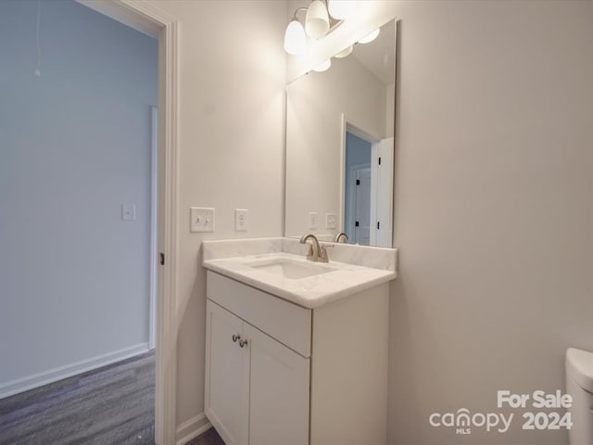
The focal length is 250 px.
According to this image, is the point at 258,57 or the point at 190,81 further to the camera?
the point at 258,57

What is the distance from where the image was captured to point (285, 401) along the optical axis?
0.77 m

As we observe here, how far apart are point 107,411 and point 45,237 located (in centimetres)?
110

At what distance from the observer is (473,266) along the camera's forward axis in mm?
857

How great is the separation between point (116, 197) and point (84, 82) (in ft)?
2.56

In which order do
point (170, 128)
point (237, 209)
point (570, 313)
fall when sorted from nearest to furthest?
point (570, 313), point (170, 128), point (237, 209)

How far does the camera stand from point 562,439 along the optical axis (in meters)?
0.70

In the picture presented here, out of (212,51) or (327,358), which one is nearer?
(327,358)

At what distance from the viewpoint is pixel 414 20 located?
999 mm

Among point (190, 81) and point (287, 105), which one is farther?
point (287, 105)

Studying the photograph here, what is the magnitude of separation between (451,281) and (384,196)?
1.37 ft

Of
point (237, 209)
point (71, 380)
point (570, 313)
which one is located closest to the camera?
point (570, 313)

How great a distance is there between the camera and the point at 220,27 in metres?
1.27

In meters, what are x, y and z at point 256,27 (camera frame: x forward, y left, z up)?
(1.41, 0.23, 1.10)

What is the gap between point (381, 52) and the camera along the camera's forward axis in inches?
43.1

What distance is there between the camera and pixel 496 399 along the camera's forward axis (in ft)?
2.68

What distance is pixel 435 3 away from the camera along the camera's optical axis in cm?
94

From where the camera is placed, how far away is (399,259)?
41.1 inches

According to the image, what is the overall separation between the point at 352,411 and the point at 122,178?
2.04 m

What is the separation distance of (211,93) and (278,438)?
1.45 m

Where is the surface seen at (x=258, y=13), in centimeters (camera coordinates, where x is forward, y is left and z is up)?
(141, 22, 119)

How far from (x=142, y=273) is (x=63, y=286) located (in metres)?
0.46

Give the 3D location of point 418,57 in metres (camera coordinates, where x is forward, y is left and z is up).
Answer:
(0.99, -0.48, 0.65)
